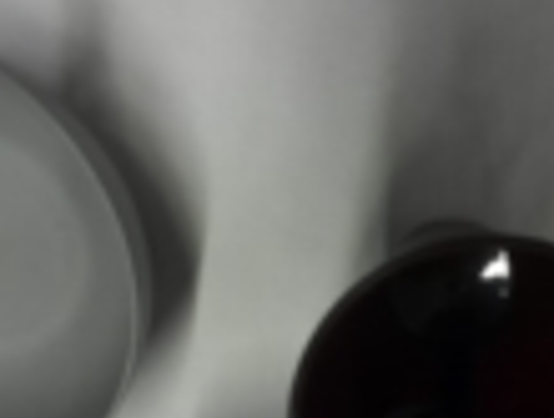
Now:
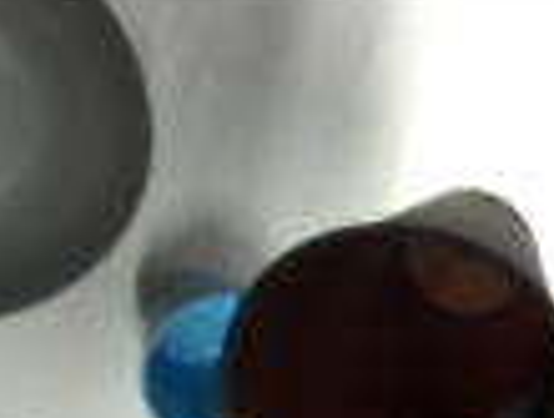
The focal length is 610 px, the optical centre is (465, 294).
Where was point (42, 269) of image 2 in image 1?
out of view
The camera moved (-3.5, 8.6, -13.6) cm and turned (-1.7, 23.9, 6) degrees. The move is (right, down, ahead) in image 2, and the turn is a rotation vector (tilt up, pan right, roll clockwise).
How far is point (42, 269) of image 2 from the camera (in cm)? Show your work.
In image 1: out of view, so can't triangulate
Depth ≈ 27.7 cm
